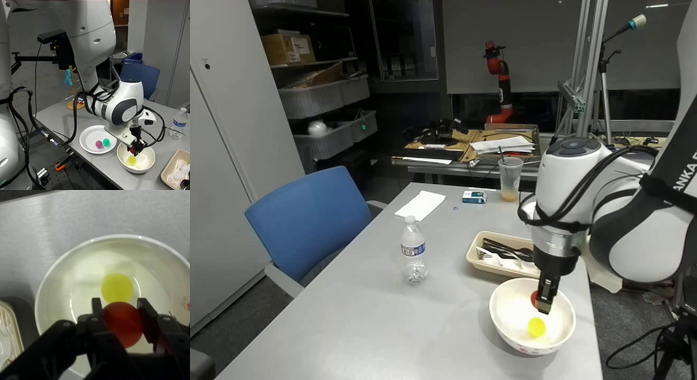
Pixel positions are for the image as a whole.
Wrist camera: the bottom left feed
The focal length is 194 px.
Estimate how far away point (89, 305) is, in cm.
27.8
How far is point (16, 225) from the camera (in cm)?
26.1
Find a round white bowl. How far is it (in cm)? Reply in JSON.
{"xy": [53, 295], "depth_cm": 24.7}
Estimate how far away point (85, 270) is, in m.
0.259
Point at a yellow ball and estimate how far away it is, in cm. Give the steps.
Position in the image: (116, 286)
Endpoints: (100, 288), (133, 287)
Size in the image = √((133 − 100)² + (288 − 287)²) = 33 px
Physical size ≈ 4.2 cm
Depth = focal length × physical size / size in the image = 194 × 4.2 / 33 = 24.7 cm
